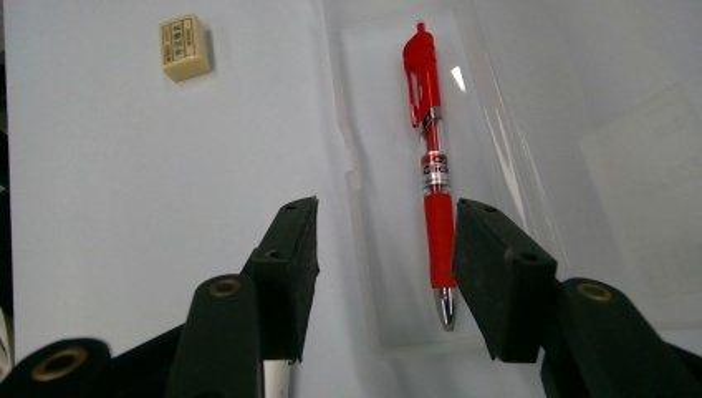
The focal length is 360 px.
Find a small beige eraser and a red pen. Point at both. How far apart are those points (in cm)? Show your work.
Small beige eraser: at (182, 47), depth: about 19.4 cm
Red pen: at (432, 166), depth: about 15.4 cm
Difference across the image: about 14.3 cm
Depth difference = 19.4 - 15.4 = 4.0 cm
Total distance = sqrt(difference across the image^2 + depth difference^2) = sqrt(14.3^2 + 4.0^2) = 14.8 cm
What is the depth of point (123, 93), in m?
0.205
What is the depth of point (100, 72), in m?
0.213
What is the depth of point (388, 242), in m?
0.158
